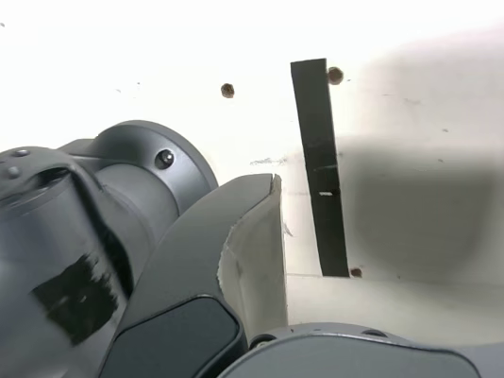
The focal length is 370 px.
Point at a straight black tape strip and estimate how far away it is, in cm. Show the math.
Pixel: (318, 165)
Edge pixels: (306, 171), (337, 167)
Size in the image = √((337 − 306)² + (171 − 167)²) = 31 px
Physical size ≈ 1.9 cm
Depth = focal length × physical size / size in the image = 370 × 1.9 / 31 = 22.7 cm
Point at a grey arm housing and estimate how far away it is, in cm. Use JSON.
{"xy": [33, 259], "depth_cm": 15.5}
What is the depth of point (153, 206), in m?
0.23
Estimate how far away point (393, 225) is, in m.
0.23
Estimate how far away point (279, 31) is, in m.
0.20
